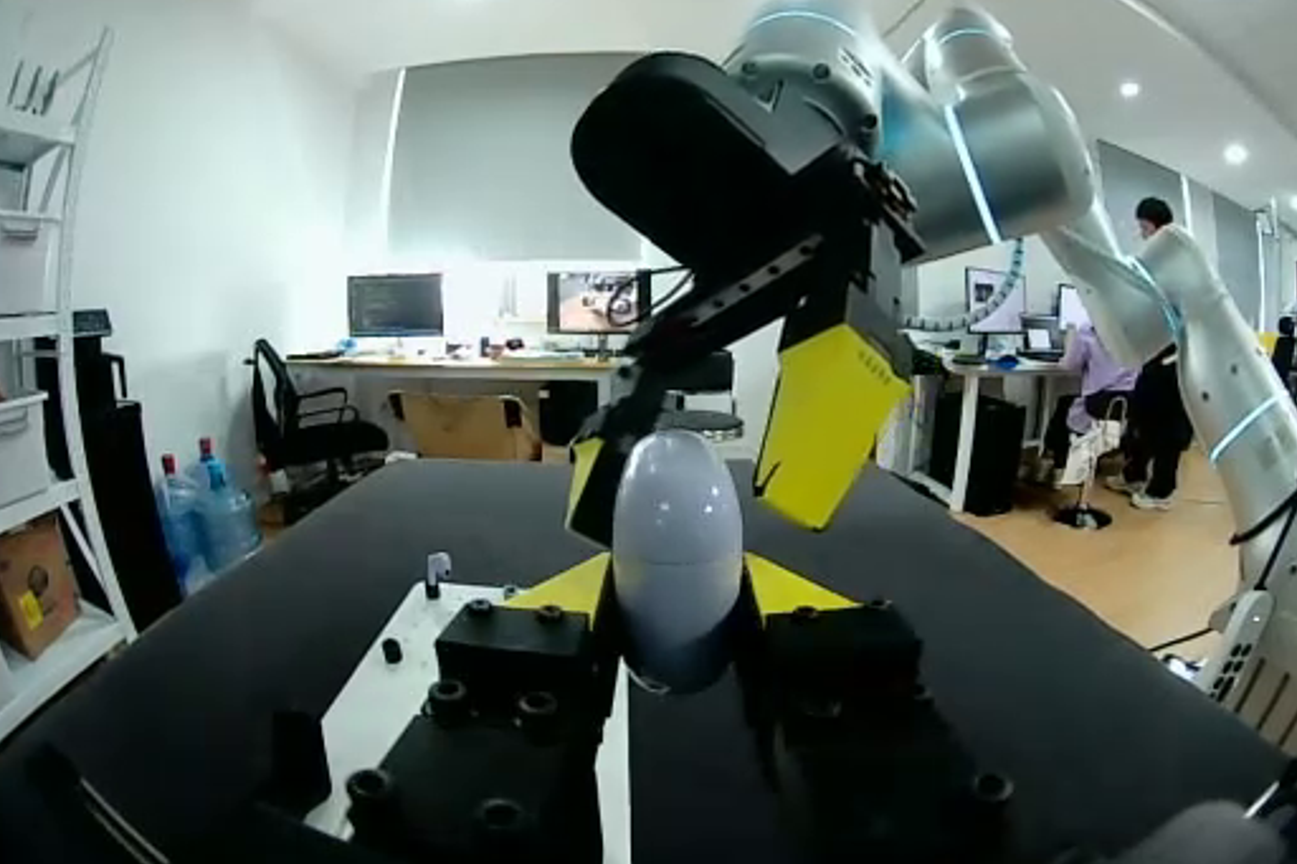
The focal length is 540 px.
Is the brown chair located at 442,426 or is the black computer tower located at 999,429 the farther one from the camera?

The black computer tower, by depth.

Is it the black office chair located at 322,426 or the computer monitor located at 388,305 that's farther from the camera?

The computer monitor lies farther out.

